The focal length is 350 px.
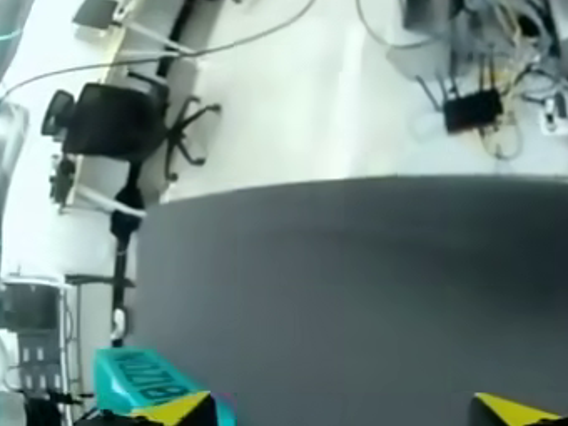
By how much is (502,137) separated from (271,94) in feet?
4.376

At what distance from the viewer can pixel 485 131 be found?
0.947 meters

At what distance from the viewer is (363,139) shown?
1.398m

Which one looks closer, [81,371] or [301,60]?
[301,60]

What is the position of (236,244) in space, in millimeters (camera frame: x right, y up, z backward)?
(-83, -53, -608)

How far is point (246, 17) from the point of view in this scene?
7.991 feet

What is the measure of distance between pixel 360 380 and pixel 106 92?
1987mm

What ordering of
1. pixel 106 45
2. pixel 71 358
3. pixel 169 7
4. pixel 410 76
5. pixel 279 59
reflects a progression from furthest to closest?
pixel 169 7, pixel 106 45, pixel 71 358, pixel 279 59, pixel 410 76

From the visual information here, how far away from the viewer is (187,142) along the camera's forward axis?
2.557 metres

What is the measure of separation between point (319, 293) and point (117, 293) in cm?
297.0

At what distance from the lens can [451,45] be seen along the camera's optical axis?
0.903m

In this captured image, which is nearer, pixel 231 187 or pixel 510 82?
pixel 510 82

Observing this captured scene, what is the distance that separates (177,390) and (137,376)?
9.9 centimetres

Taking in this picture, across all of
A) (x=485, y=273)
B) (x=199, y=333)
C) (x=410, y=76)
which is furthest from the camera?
(x=410, y=76)

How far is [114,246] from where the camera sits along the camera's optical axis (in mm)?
2952

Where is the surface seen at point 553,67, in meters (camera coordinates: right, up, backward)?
(0.772, 0.489, -0.775)

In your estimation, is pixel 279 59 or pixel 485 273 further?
pixel 279 59

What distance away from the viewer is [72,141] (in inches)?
68.00

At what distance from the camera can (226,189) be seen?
6.705ft

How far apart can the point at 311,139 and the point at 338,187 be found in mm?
1186

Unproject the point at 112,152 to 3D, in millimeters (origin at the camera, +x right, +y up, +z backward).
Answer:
(-1055, 396, -1972)

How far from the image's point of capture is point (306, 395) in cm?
44.3

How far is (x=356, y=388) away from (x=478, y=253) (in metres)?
0.222
